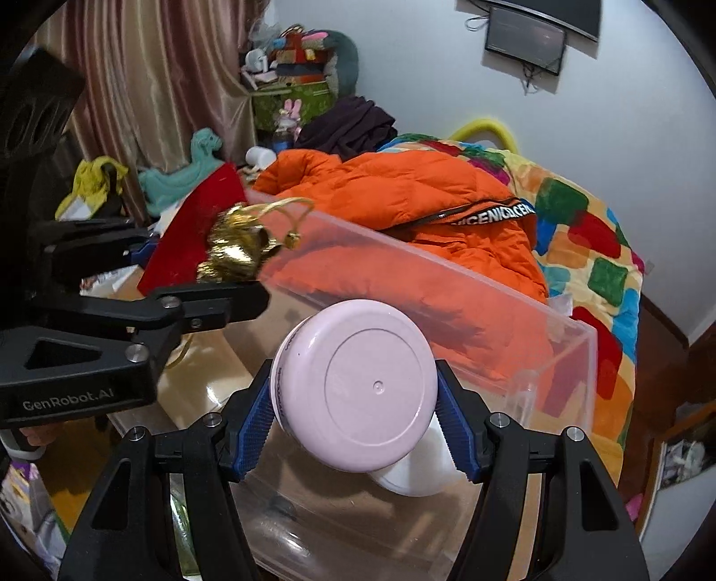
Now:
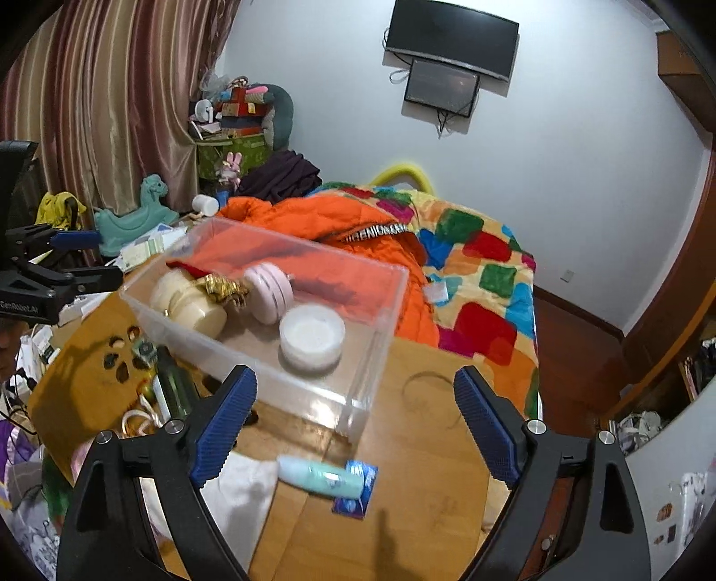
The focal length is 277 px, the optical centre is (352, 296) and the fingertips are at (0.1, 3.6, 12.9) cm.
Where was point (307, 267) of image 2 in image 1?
[410, 278]
